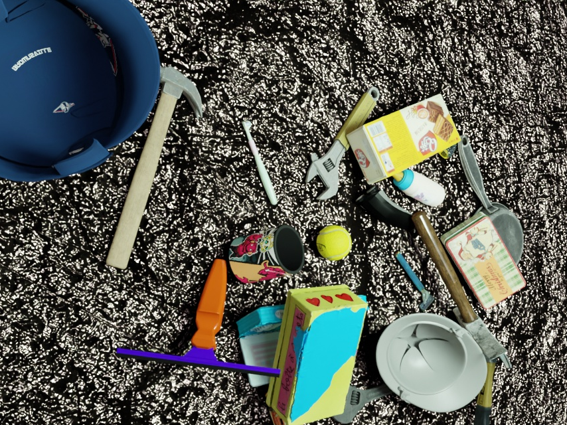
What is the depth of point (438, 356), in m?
1.171
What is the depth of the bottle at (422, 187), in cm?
127.2
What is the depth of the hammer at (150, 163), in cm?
95.3
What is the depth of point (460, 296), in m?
1.212
